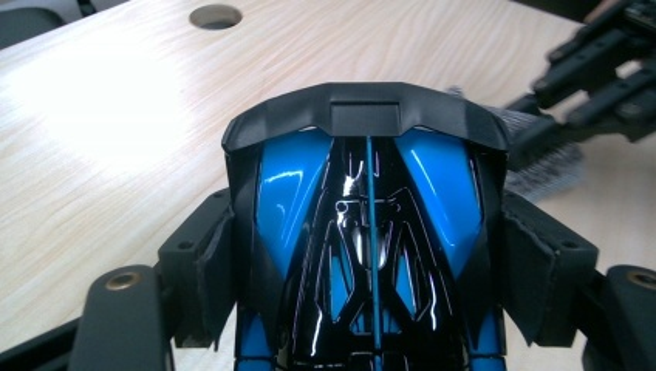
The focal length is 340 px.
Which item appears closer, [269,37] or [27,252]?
[27,252]

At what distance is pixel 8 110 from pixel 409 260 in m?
0.294

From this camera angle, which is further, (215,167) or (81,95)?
(81,95)

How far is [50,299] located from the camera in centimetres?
15.9

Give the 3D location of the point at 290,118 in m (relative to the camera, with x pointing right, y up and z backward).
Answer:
(-0.009, 0.015, -0.077)

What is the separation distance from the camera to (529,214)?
3.01 inches

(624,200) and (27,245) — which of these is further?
(624,200)

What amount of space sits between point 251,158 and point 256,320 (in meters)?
0.036

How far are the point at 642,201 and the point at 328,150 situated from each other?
10.22 inches

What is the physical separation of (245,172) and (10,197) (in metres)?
0.198

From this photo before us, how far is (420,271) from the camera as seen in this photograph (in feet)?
0.243

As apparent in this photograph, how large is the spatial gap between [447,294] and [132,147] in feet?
0.715

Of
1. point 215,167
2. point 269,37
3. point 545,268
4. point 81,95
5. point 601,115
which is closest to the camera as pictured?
point 545,268

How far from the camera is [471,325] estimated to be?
0.237ft

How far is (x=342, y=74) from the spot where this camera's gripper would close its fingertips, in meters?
0.198

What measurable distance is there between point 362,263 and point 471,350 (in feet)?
0.096

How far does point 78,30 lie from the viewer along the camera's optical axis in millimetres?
296

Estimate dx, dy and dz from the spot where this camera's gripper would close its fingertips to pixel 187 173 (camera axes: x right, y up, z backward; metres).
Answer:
(-0.097, 0.015, -0.096)

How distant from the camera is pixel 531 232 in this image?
6.9 centimetres

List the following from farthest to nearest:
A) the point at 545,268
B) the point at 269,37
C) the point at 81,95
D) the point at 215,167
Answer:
the point at 269,37
the point at 81,95
the point at 215,167
the point at 545,268

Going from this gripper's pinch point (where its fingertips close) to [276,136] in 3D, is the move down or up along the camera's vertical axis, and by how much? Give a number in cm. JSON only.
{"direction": "up", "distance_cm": 1.9}

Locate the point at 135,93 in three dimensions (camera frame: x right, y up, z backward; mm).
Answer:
(-145, 70, -251)

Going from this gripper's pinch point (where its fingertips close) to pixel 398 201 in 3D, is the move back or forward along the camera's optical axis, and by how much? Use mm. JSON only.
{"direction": "back", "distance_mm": 38}

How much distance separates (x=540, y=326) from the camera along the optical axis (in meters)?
0.066

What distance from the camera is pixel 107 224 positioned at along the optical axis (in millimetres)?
185

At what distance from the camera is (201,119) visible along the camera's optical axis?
0.239 meters

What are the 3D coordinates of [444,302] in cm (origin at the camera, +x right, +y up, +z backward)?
(2.5, -2.5, -7.3)
